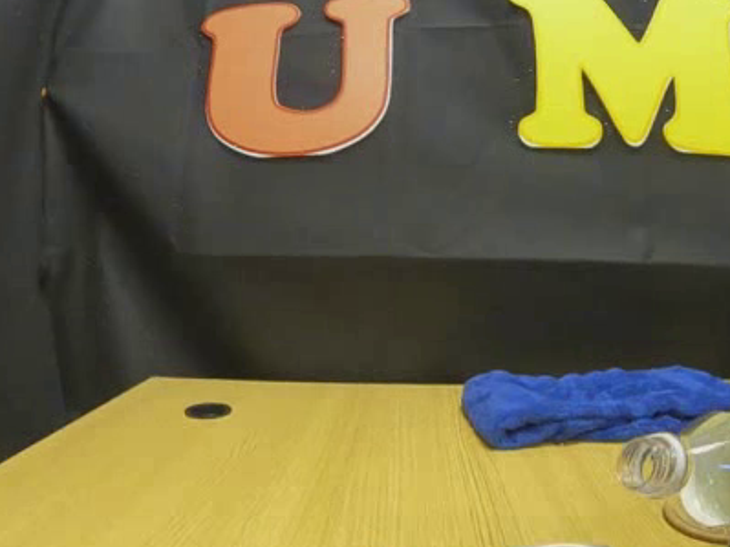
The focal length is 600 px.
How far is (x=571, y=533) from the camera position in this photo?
0.33m

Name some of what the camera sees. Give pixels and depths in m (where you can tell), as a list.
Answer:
- blue towel (595, 401): 0.545 m
- wooden tabletop (103, 546): 0.303 m
- water bottle (697, 465)

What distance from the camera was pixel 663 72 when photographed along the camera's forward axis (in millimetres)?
669

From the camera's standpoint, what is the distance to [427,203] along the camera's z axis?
73.1 cm

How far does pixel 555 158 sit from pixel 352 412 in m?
0.43

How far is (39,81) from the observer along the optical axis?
0.77 metres

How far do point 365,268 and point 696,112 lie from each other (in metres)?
0.50

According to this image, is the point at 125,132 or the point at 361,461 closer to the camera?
the point at 361,461

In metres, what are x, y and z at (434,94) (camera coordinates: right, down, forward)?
(0.092, -0.273, 0.744)

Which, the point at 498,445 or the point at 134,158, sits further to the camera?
the point at 134,158

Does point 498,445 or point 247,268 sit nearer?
point 498,445

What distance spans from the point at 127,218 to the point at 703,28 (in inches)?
34.32

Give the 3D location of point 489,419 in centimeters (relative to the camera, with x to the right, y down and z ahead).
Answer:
(11.5, 15.1, 51.3)

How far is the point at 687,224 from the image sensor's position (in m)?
0.66

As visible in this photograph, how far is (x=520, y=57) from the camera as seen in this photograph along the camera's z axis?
2.365 ft

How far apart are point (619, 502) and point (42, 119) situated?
0.92 meters

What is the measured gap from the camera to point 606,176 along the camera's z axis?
27.07 inches

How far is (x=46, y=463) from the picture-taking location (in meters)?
0.43
